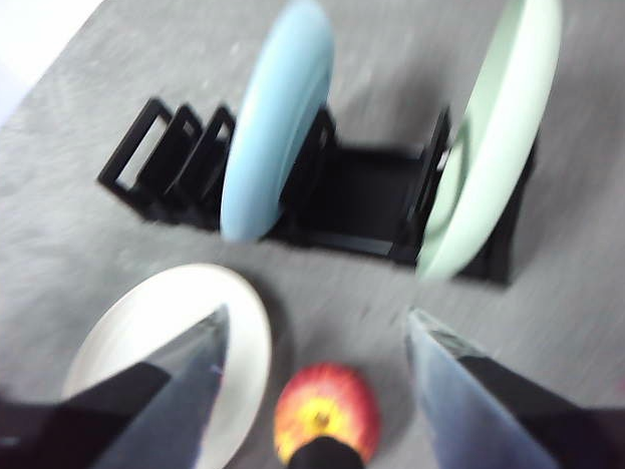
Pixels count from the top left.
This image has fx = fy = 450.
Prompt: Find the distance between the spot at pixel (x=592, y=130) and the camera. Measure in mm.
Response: 389 millimetres

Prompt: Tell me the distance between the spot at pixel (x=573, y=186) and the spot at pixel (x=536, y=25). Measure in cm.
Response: 19.9 centimetres

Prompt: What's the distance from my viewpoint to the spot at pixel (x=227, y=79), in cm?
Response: 62.2 centimetres

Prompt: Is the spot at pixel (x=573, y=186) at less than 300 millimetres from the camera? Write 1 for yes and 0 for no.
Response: 0

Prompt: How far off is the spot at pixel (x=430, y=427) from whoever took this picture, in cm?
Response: 11.2 centimetres

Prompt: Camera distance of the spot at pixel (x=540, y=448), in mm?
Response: 69 millimetres

